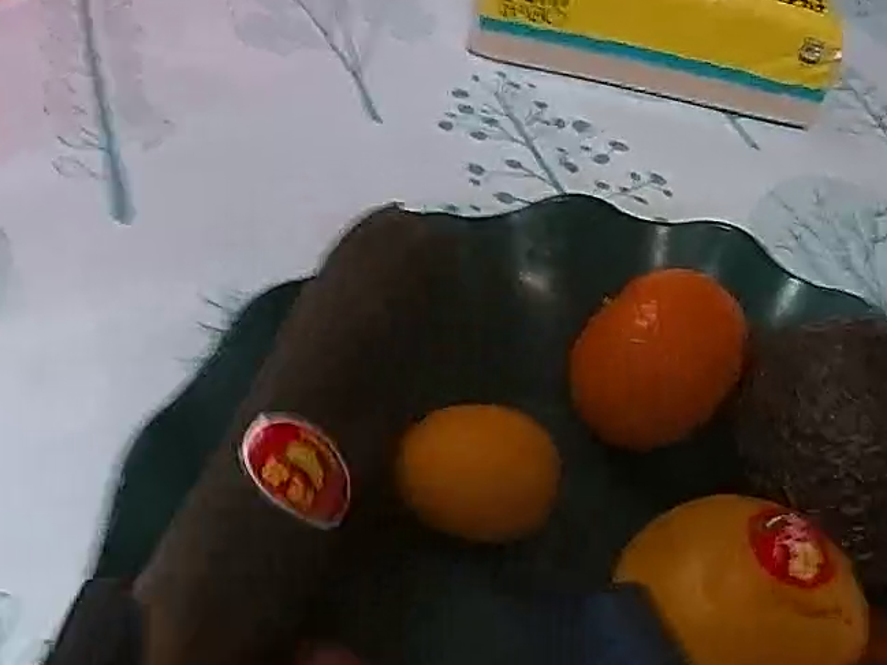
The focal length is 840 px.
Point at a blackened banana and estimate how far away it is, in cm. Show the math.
Pixel: (279, 470)
Endpoints: (222, 444), (369, 527)
Span in pixels = √((369 - 222)² + (527 - 444)²) = 169 px
Actual span ≈ 3.6 cm
Depth = focal length · actual span / span in pixels = 840 · 3.6 / 169 = 17.9 cm
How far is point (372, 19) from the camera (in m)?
0.30
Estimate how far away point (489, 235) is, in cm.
22.0
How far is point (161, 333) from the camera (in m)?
0.23
